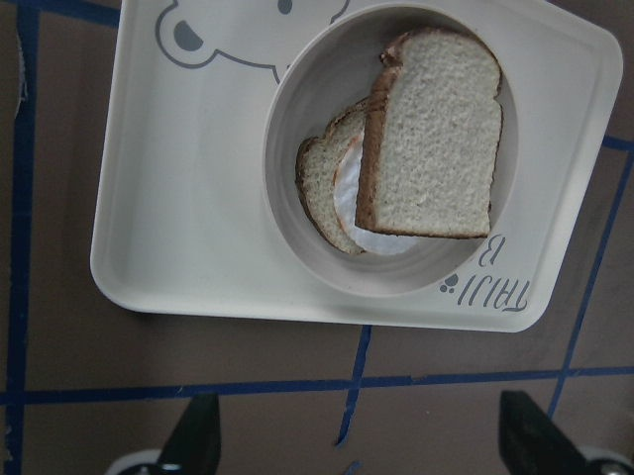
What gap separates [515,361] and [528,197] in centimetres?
16.3

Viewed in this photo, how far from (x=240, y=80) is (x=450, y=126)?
132 millimetres

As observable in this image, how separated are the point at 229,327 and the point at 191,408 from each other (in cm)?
19.5

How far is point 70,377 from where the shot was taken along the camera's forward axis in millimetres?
294

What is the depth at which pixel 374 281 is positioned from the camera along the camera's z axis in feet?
1.118

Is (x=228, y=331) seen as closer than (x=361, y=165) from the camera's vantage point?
No

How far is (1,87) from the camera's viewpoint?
244mm

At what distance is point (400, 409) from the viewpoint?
1.324 ft

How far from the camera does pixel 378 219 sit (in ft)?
0.898

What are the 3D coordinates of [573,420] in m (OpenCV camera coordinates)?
(0.276, 0.202, 0.501)

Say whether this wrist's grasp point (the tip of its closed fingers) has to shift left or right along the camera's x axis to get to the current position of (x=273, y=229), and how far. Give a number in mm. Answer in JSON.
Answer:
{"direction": "left", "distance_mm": 45}

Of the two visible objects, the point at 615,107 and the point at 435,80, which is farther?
the point at 615,107

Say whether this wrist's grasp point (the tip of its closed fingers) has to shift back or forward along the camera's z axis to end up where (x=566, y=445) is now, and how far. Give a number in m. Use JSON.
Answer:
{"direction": "back", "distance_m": 0.049}

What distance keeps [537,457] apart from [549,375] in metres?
0.399

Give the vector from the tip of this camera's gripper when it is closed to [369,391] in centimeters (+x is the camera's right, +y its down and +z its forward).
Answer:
(2.9, 7.2, 22.6)

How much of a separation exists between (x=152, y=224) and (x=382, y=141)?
0.496 ft

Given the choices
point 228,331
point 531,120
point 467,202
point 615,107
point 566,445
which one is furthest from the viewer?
point 615,107

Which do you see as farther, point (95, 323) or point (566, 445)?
point (95, 323)

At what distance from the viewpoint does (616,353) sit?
501 mm

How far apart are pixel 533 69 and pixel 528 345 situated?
255mm

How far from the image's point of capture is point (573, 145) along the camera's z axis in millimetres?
399

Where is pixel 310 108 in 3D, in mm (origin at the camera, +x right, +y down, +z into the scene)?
(-7, -83, 296)

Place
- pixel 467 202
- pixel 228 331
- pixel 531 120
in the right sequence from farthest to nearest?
1. pixel 531 120
2. pixel 228 331
3. pixel 467 202

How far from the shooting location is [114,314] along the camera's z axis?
29.5 centimetres

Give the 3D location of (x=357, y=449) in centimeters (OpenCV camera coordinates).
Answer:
(3.1, 18.4, 39.6)

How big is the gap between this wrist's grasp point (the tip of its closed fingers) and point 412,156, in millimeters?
160

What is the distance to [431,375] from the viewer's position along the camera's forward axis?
1.337ft
